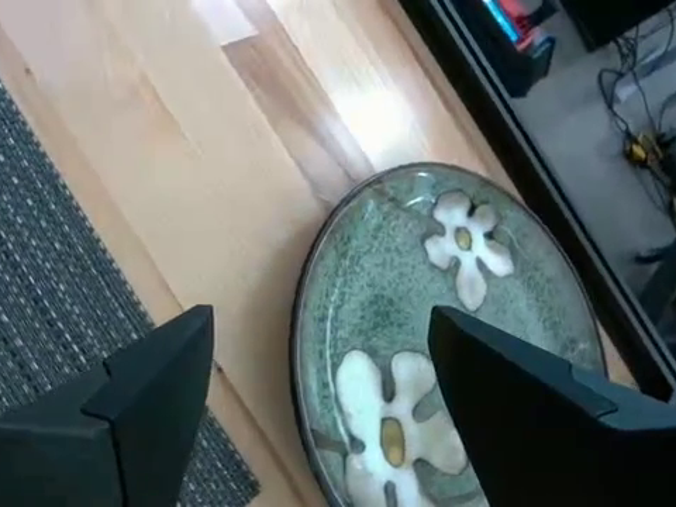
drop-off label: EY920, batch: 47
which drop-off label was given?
The drop-off label is EY920.

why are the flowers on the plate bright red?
they're not red, they're white

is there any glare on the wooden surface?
yes, a bright reflection near the top

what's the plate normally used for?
serving or holding food

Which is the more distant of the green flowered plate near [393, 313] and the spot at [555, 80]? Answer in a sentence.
I think the spot at [555, 80].

